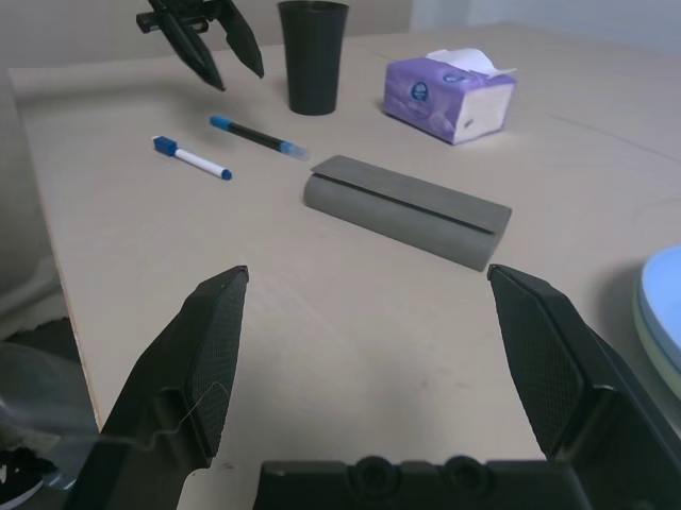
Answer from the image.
I'm curious how wide the soft tissue wad is. -> 14.9 cm
What depth does the camera see the black cup at? -> 45.8 cm
Depth to the soft tissue wad, please. -> 45.7 cm
